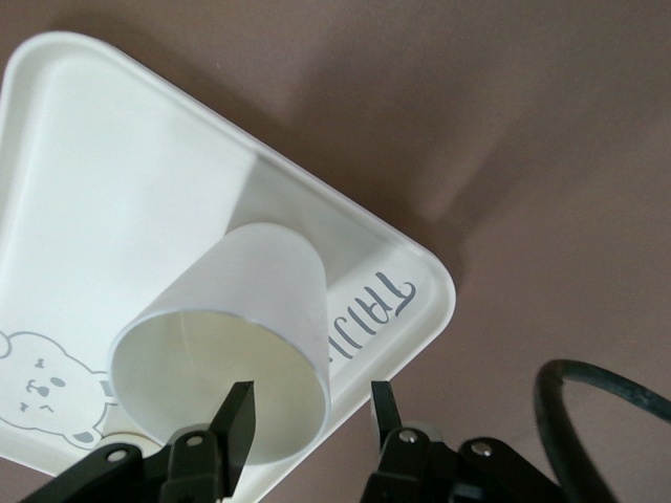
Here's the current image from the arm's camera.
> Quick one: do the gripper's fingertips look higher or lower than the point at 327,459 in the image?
The gripper's fingertips are higher in the image.
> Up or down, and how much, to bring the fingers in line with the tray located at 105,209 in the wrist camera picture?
Approximately 0.077 m up.
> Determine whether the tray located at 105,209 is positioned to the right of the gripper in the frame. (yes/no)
no
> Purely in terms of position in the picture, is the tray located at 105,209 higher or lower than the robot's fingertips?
The tray located at 105,209 is higher in the picture.
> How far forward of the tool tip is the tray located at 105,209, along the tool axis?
0.044 m.
